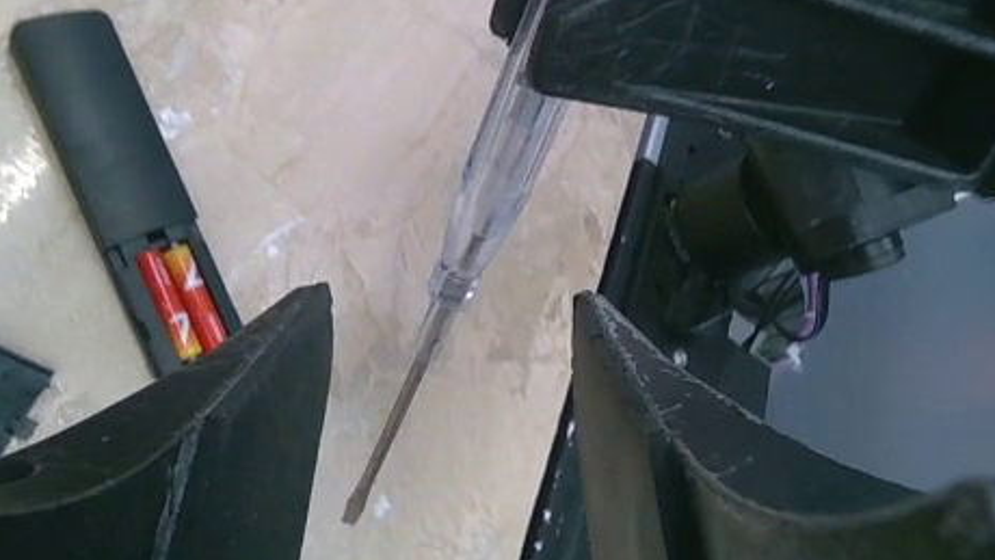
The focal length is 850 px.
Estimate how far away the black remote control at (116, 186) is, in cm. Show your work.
Real size ≈ 3.8 cm
Edge pixels: (78, 204), (172, 162)
Size in pixels = √((172 - 78)² + (204 - 162)²) = 103 px
Depth = focal length × real size / size in pixels = 850 × 3.8 / 103 = 31.4 cm
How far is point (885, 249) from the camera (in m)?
0.385
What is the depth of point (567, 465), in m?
0.399
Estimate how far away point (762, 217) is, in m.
0.438
